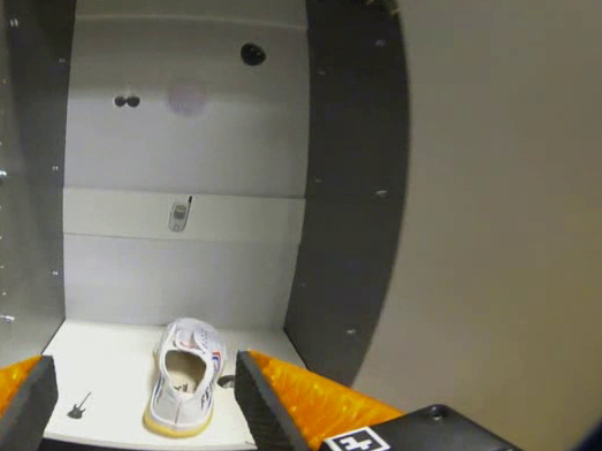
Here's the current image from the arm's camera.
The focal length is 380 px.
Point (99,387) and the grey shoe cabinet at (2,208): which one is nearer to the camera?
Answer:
grey shoe cabinet at (2,208)
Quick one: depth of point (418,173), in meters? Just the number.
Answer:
0.305
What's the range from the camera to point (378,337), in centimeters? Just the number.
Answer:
33.9
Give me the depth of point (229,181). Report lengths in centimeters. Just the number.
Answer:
50.6
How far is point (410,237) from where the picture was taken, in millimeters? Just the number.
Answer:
315
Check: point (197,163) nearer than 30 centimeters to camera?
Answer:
no
